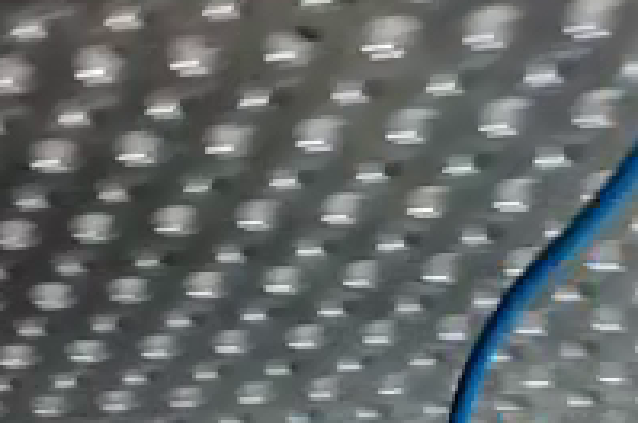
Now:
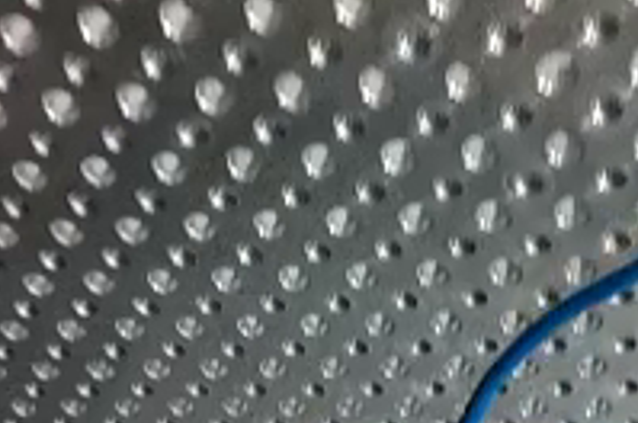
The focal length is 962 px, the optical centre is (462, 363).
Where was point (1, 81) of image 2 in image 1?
out of view
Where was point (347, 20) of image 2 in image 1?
out of view
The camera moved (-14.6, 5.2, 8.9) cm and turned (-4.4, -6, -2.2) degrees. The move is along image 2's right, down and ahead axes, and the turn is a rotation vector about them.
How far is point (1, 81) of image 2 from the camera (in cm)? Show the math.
In image 1: out of view, so can't triangulate
Estimated depth ~ 23.0 cm
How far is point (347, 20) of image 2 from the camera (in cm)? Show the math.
In image 1: out of view, so can't triangulate
Estimated depth ~ 20.5 cm
